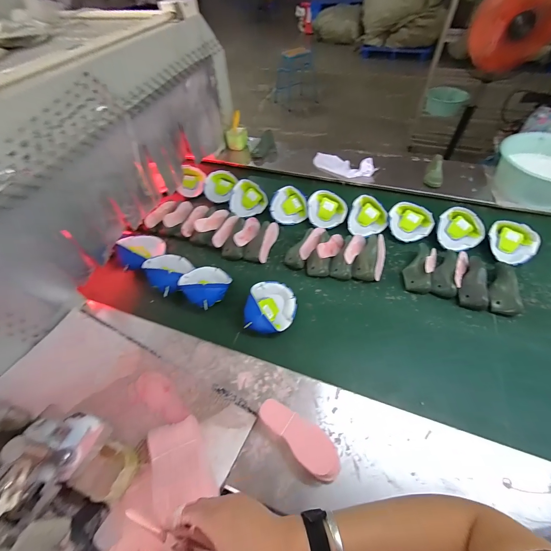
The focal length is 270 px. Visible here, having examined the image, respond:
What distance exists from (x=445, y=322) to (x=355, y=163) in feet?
2.557

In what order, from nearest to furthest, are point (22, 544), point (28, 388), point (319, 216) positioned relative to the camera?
point (22, 544) < point (28, 388) < point (319, 216)

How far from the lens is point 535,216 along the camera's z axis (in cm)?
94.3

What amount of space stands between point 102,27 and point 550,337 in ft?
5.503

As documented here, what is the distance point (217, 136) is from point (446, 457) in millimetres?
1327

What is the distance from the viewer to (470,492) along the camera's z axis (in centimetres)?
48.2

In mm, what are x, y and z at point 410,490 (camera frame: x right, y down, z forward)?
(244, 389, 488)

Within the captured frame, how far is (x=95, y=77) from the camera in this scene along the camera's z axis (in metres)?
0.645

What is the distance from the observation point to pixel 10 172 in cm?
54.7

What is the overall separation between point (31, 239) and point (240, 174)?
0.828 m

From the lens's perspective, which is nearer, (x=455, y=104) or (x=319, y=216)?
(x=319, y=216)

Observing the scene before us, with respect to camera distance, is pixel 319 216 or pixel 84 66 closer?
pixel 84 66

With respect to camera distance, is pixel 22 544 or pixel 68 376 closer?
pixel 22 544

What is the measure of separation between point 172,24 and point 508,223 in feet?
3.943

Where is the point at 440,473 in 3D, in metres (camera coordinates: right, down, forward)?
(0.307, 0.367, 0.501)

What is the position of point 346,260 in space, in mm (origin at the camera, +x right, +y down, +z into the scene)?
(206, -44, 783)

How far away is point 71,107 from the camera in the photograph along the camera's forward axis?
0.621 meters

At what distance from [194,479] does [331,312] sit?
1.528 feet

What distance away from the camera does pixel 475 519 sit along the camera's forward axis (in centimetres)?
29.9

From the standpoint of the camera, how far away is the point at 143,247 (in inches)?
35.64

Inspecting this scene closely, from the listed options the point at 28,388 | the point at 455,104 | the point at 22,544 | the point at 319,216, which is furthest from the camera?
the point at 455,104

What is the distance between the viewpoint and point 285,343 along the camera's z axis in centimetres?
70.5

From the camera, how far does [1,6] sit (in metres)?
1.004
